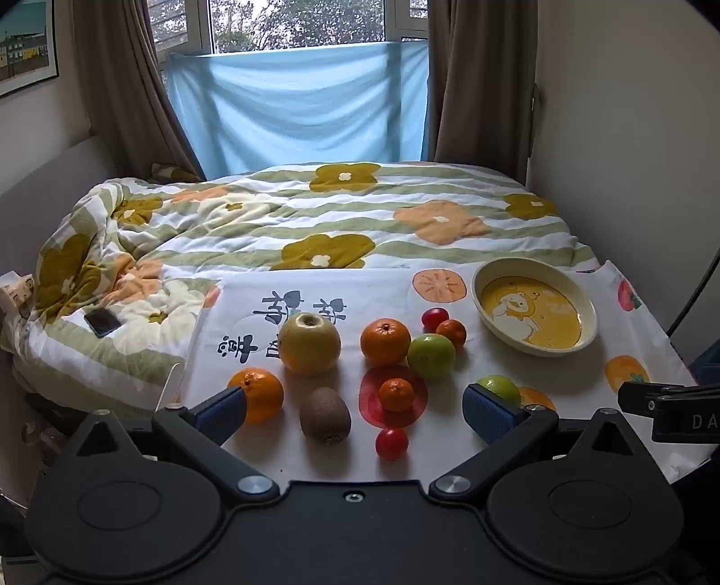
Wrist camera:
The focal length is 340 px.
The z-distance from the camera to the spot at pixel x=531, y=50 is 40 inches.
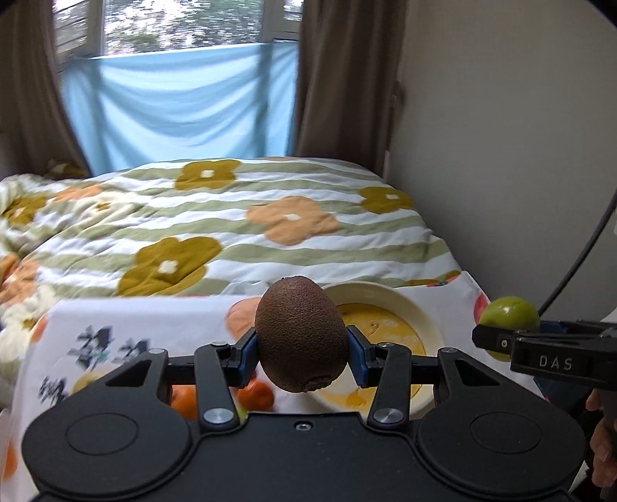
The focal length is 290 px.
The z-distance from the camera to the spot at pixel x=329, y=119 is 52 inches.
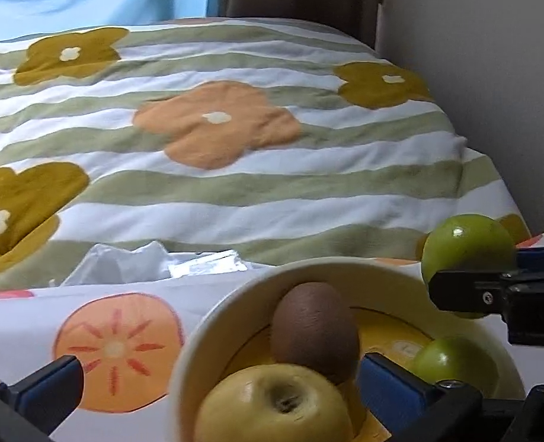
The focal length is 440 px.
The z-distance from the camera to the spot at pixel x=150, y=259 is 19 inches.
